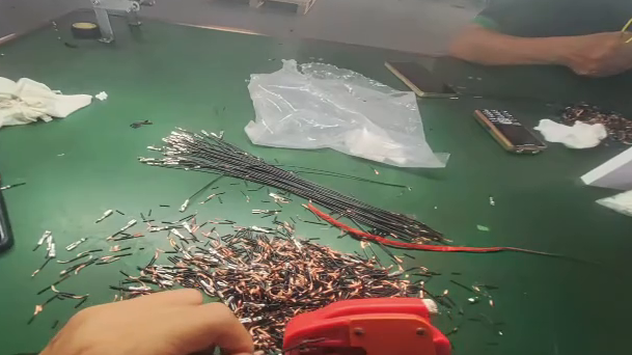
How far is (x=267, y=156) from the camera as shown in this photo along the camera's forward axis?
0.410m

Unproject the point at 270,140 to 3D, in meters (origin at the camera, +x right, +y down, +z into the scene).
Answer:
(-0.060, -0.064, 0.414)

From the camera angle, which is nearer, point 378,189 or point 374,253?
point 374,253

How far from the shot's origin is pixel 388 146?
0.428 meters

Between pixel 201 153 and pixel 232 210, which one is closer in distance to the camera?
pixel 232 210

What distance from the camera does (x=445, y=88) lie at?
663 millimetres

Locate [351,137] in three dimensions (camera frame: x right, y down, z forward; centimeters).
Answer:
(4.5, -7.3, 46.0)

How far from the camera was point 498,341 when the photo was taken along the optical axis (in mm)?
290

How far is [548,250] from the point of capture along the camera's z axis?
1.260 feet

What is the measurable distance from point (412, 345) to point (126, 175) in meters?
0.327

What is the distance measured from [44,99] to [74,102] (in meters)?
0.035

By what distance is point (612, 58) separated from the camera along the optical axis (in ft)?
1.975

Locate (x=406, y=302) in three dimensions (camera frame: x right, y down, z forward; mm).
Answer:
(39, 74, 157)

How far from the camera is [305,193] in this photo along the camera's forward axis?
37.2cm

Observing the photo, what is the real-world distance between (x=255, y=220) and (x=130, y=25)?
0.710 meters

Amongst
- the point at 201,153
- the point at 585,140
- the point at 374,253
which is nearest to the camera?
the point at 374,253

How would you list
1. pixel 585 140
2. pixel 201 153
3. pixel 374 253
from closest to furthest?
pixel 374 253 → pixel 201 153 → pixel 585 140

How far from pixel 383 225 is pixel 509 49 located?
0.603 meters

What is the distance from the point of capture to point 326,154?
43.5cm

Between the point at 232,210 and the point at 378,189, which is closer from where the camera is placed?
the point at 232,210

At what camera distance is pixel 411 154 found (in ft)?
1.419

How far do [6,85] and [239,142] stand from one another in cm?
30.8

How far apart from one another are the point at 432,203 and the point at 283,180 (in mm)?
175
